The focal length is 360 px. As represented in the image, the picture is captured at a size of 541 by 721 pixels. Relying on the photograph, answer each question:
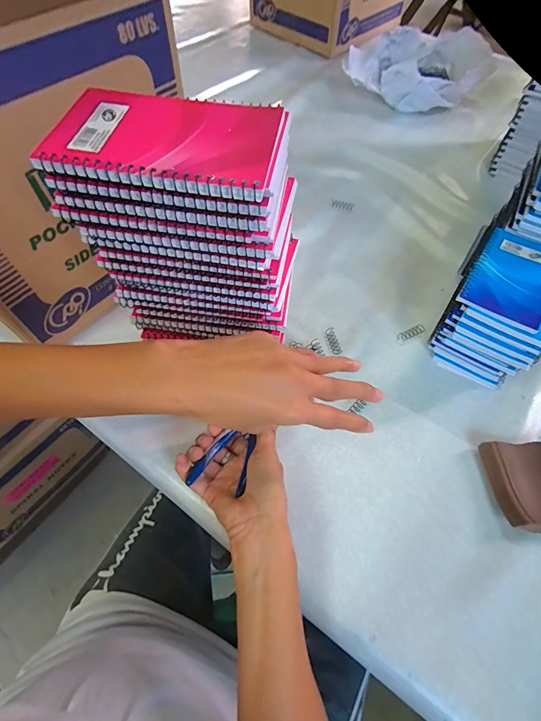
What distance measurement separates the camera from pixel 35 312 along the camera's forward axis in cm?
40.4

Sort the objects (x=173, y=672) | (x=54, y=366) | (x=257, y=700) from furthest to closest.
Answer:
1. (x=173, y=672)
2. (x=257, y=700)
3. (x=54, y=366)

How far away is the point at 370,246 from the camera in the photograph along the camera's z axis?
0.579 meters

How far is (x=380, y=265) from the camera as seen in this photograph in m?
0.556

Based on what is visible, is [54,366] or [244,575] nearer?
[54,366]

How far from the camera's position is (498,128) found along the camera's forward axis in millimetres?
755

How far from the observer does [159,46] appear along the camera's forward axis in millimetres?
354

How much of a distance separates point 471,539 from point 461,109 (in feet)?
2.849

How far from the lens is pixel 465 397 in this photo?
1.437ft

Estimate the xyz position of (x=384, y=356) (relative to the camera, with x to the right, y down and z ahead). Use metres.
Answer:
(0.150, -0.005, 0.469)

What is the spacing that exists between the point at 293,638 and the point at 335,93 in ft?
3.265

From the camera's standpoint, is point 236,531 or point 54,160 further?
point 236,531

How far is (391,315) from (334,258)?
0.436 feet

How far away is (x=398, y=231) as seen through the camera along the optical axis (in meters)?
0.595

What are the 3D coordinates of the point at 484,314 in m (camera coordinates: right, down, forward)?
(0.223, -0.048, 0.373)

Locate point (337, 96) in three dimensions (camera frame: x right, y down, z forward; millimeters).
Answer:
(153, -599, 813)

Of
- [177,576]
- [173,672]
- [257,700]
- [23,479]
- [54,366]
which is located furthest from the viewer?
[23,479]

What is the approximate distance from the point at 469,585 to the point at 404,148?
2.441ft

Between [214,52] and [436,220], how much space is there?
0.821 metres

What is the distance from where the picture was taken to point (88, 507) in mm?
1169

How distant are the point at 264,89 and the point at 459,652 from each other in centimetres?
101.6

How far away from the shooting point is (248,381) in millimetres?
234

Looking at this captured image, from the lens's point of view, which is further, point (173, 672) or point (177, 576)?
point (177, 576)
